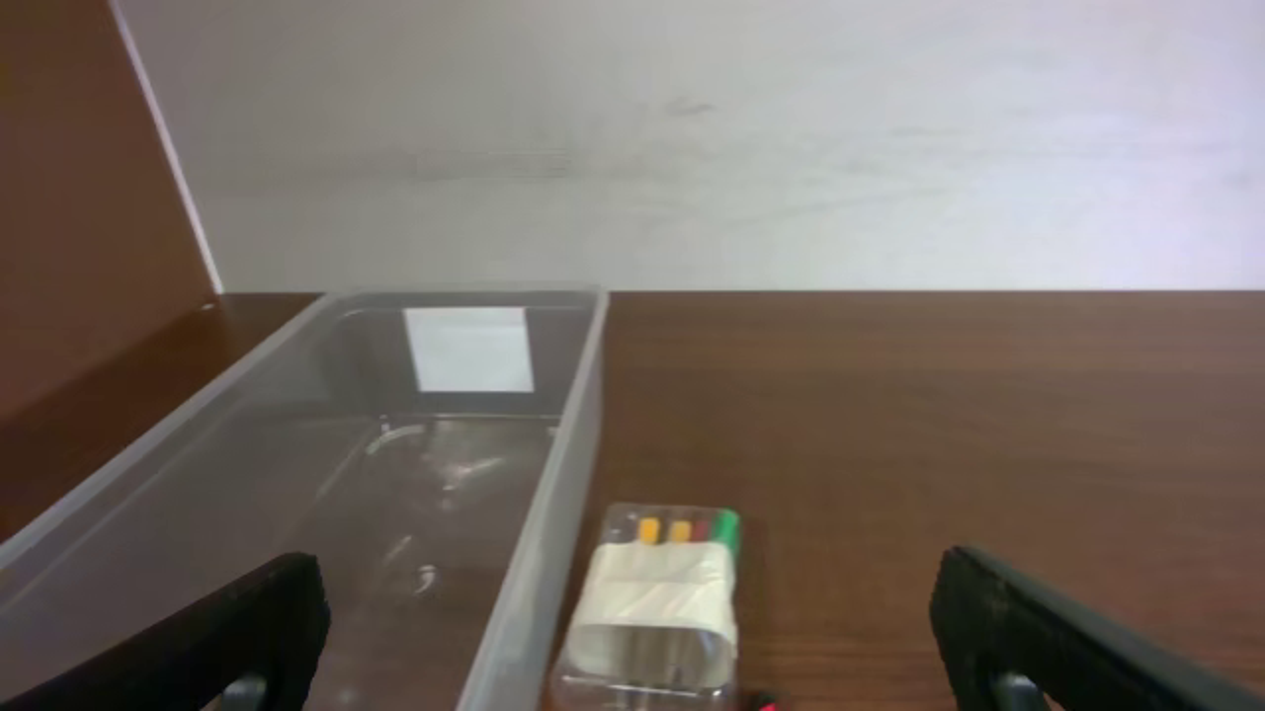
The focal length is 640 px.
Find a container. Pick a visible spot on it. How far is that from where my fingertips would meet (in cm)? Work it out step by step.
Where the fingertips would meet: at (628, 584), depth ≈ 9.5 cm
Container: at (647, 658), depth ≈ 27.1 cm
Ahead = object depth - fingertip depth = 27.1 - 9.5 = 17.6 cm
Right of the fingertips ≈ 0.6 cm
Down from the fingertips ≈ 9.4 cm
Total distance = sqrt(ahead^2 + right^2 + down^2) = sqrt(17.6^2 + 0.6^2 + 9.4^2) = 20.0 cm
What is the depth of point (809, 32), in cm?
52.2
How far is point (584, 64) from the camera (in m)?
0.557
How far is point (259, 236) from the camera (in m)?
0.678
